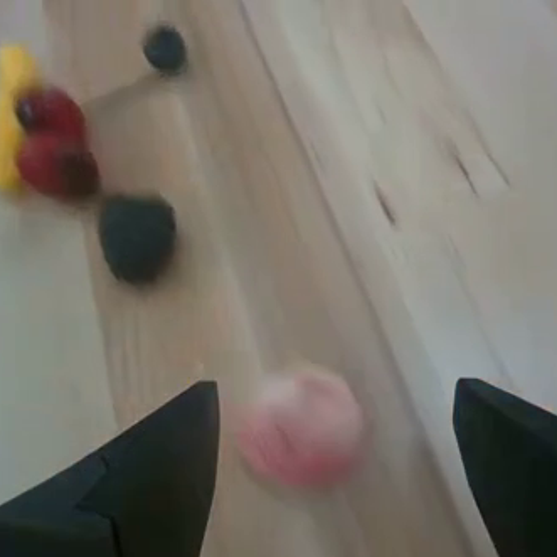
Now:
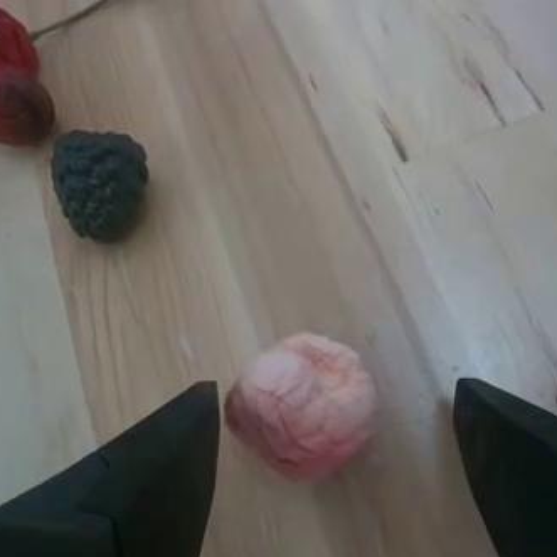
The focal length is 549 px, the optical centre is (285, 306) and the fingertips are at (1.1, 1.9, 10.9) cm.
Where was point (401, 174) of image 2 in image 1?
[390, 237]
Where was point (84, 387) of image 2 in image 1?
[114, 403]
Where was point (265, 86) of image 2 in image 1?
[277, 159]
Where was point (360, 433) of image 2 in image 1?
[349, 450]
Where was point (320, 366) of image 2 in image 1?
[316, 393]
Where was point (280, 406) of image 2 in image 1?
[282, 426]
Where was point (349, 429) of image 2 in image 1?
[339, 447]
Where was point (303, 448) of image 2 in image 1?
[300, 461]
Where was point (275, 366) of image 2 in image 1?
[278, 392]
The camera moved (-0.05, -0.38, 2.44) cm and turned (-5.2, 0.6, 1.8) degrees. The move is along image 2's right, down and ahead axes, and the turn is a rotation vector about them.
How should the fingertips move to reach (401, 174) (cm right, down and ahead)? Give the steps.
In image 1: (390, 237)
Lens distortion: small
Corrected for the turn = (390, 237) rotated by (5.2, -0.6, -1.8) degrees = (383, 183)
Shift in x = 383 - 401 = -18 px
Pixels from centre = 383 - 285 = 98 px
Depth = (focal length * move right - pixels from centre * move ahead) / shift = (549 * (-0.05) - 98 * 2.44) / (-18) = (-27.45 - 239.12) / (-18) = -266.57 / (-18) = 14.8 cm
Right of the camera = (x - centre x) * depth / focal length = (401 - 285) * 14.8 / 549 = 3.1 cm
Down from the camera = (y - centre y) * depth / focal length = (174 - 306) * 14.8 / 549 = -3.6 cm
Offset = (right, down, depth) - fingertips = (3.1, -3.6, 14.8) - (1.1, 1.9, 10.9) = (2.0, -5.5, 3.9) cm
Between the fingers? no
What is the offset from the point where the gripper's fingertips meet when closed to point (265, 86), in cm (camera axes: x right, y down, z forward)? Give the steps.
In image 1: (277, 159)
Lens distortion: small
Corrected for the turn = (277, 159) rotated by (5.2, -0.6, -1.8) degrees = (265, 105)
Shift in y = 105 - 86 = 19 px
Pixels from centre = 105 - 306 = -201 px
Depth = (focal length * move down - pixels from centre * move ahead) / shift = (549 * (-0.38) - (-201) * 2.44) / 19 = (-208.62 - (-490.44)) / 19 = 281.82 / 19 = 14.8 cm
Right of the camera = (x - centre x) * depth / focal length = (265 - 285) * 14.8 / 549 = -0.5 cm
Down from the camera = (y - centre y) * depth / focal length = (86 - 306) * 14.8 / 549 = -5.9 cm
Offset = (right, down, depth) - fingertips = (-0.5, -5.9, 14.8) - (1.1, 1.9, 10.9) = (-1.6, -7.8, 3.9) cm
Between the fingers? no
